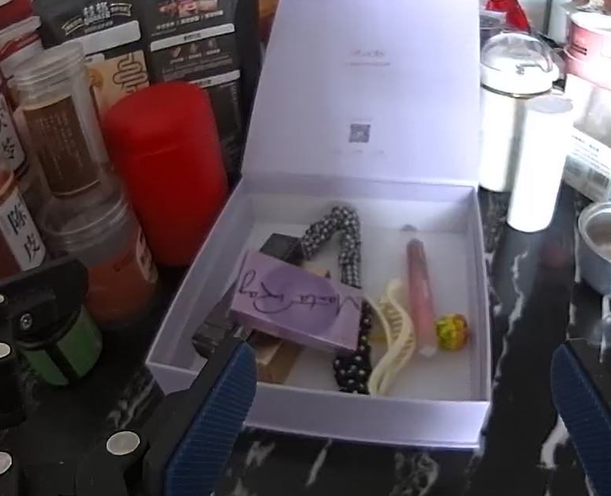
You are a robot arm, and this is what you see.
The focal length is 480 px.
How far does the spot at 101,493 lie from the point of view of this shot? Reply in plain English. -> Close to 2.9 inches.
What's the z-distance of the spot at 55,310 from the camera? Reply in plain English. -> Maybe 5.4 inches.
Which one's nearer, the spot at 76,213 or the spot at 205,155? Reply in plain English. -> Going with the spot at 76,213.
